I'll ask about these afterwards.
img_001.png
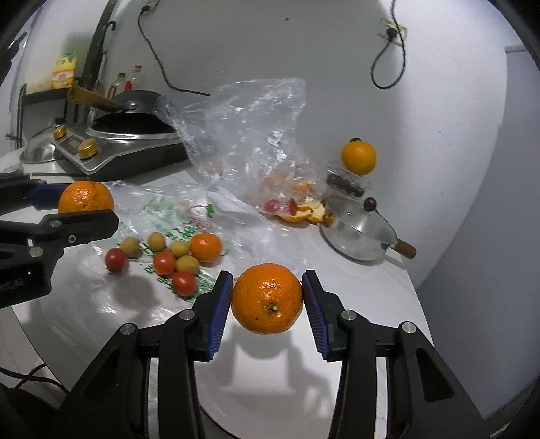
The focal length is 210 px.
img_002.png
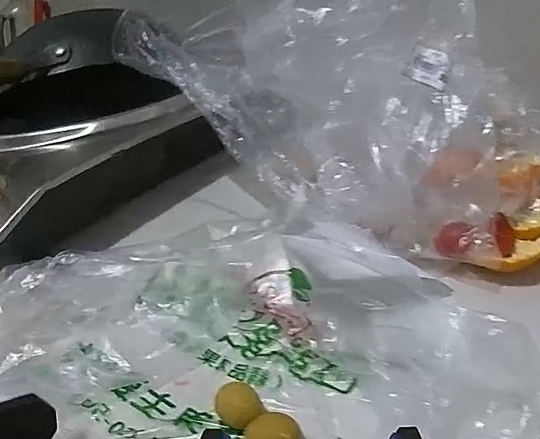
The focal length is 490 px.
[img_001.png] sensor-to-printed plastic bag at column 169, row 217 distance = 29.6 cm
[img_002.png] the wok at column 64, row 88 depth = 47.0 cm
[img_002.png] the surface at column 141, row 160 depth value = 42.6 cm
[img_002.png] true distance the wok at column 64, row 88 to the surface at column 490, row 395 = 47.3 cm
